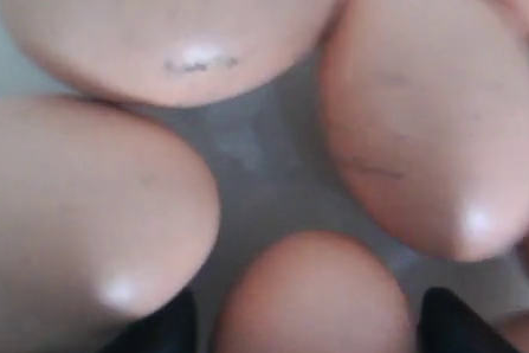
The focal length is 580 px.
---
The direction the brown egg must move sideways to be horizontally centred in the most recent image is left.
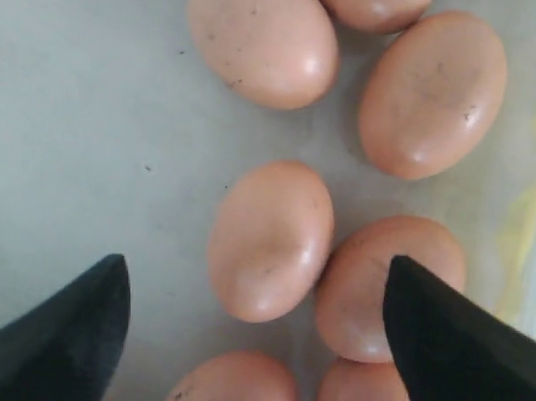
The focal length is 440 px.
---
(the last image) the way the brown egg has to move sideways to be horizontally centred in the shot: left.
